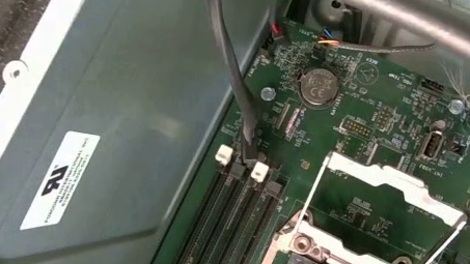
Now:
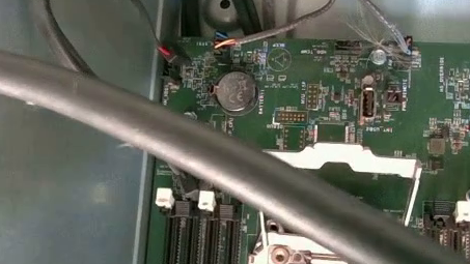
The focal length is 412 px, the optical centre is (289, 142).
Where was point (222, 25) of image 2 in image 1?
[325, 21]
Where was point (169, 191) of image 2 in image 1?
[230, 150]
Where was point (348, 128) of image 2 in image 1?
[403, 158]
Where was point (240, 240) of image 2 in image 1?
[271, 216]
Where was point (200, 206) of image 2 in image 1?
[253, 174]
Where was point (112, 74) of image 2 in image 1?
[228, 33]
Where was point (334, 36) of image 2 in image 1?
[424, 73]
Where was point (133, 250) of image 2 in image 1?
[178, 187]
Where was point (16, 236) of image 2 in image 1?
[118, 144]
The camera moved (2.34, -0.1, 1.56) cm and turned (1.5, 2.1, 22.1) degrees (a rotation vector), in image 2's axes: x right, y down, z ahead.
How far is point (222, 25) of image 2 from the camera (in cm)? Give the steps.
Same point in image 1: (325, 21)
Lens distortion: small
With the camera's turn undone = (325, 21) rotated by (-1.5, -2.1, -22.1) degrees = (264, 31)
Parallax in x = 264 - 222 = 42 px
Pixels from centre = 264 - 289 = -25 px
Depth = (focal length * move right - pixels from centre * move ahead) / parallax = (412 * 2.34 - (-25) * 1.56) / 42 = (964.08 - (-39)) / 42 = 1003.08 / 42 = 23.9 cm
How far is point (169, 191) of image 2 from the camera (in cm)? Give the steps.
Same point in image 1: (230, 150)
Lens distortion: small
With the camera's turn undone = (230, 150) rotated by (-1.5, -2.1, -22.1) degrees = (224, 185)
Parallax in x = 224 - 169 = 55 px
Pixels from centre = 224 - 289 = -65 px
Depth = (focal length * move right - pixels from centre * move ahead) / parallax = (412 * 2.34 - (-65) * 1.56) / 55 = (964.08 - (-101.4)) / 55 = 1065.48 / 55 = 19.4 cm
